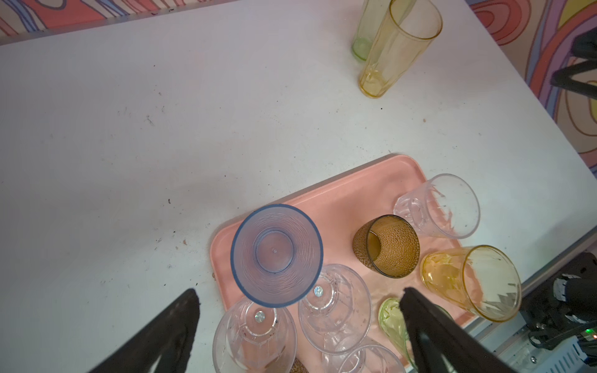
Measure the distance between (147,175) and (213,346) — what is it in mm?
253

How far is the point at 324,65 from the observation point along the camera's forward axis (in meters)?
0.432

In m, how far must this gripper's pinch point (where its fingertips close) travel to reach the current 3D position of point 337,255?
0.252

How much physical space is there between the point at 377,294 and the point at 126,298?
35.7 cm

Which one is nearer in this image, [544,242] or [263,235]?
[263,235]

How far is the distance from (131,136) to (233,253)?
295 millimetres

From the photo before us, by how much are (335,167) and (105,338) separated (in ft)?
1.289

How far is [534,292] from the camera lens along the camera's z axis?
0.356m

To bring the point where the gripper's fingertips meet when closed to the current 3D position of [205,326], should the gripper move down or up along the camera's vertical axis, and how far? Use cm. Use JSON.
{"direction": "down", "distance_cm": 13.2}

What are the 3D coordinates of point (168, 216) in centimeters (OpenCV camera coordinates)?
(-19.8, 4.7, 31.5)

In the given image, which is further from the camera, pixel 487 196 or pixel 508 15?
pixel 508 15

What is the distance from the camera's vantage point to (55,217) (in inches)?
11.61

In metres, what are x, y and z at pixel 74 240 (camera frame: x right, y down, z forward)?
(-0.315, 0.074, 0.290)

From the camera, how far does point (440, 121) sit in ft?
1.424

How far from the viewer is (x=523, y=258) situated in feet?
1.240

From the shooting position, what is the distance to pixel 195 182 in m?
0.334

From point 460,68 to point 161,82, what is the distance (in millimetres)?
633

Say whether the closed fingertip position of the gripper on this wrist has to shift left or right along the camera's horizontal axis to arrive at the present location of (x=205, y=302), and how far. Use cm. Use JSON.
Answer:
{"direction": "left", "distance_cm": 13.2}

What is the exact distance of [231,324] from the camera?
0.720 ft

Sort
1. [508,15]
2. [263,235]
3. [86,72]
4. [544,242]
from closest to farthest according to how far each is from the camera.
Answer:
[263,235]
[86,72]
[544,242]
[508,15]

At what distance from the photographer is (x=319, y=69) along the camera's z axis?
42.7 centimetres

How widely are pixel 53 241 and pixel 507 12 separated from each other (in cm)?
102.7

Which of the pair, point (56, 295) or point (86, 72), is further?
point (86, 72)

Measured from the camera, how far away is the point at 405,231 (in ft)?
0.945

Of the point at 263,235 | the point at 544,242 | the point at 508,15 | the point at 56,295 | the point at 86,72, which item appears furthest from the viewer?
the point at 508,15

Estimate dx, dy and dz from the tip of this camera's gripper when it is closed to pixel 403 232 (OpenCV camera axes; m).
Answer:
(0.145, 0.014, 0.198)

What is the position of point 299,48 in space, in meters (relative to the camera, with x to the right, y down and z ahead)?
(-0.001, -0.262, 0.434)
